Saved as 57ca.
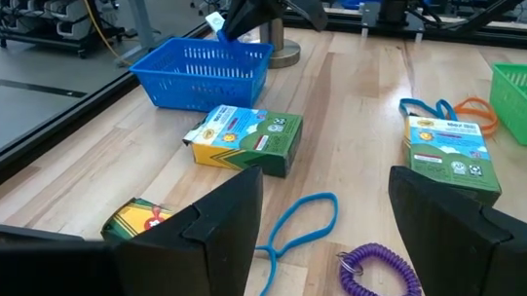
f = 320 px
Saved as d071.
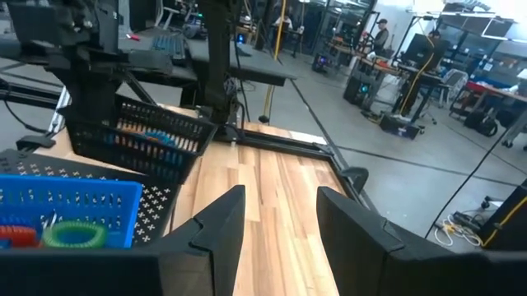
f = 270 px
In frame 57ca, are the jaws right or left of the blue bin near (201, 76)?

right

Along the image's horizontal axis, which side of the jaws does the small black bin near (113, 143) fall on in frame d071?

left

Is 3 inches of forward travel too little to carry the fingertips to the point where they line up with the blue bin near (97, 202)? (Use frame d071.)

Yep.

